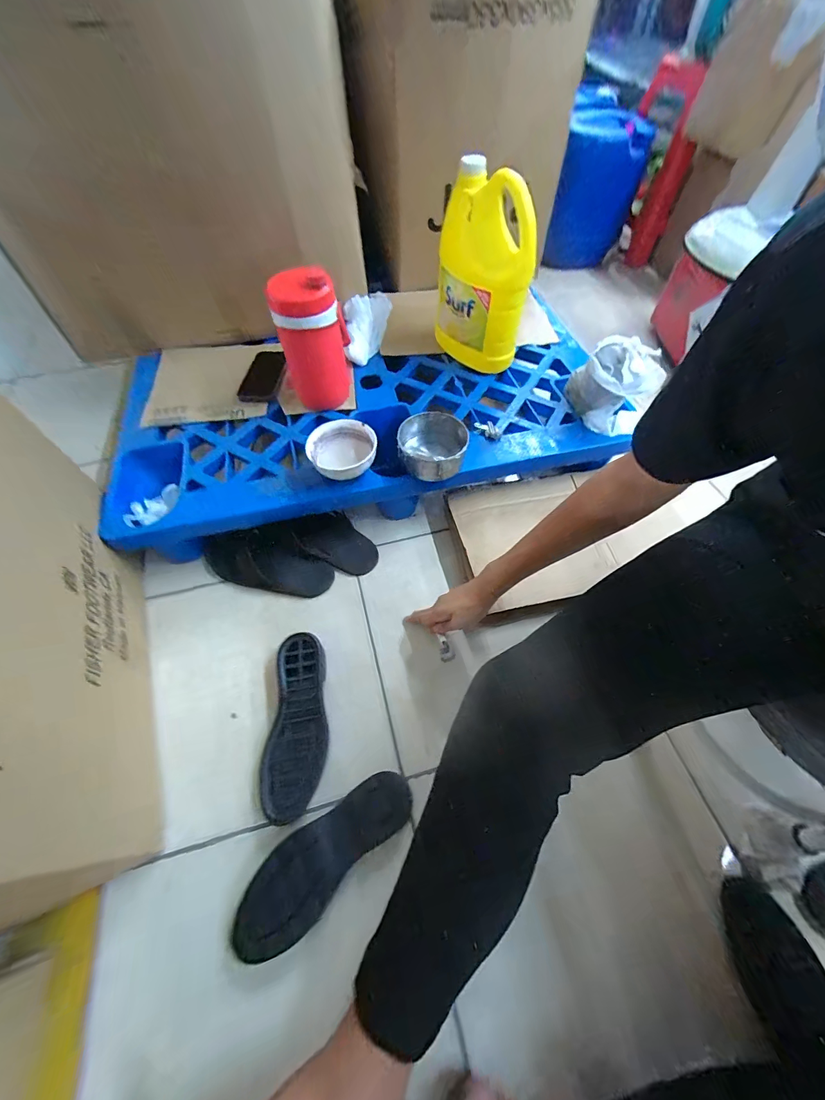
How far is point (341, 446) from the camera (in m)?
0.627
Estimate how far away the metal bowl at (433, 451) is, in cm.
67.3
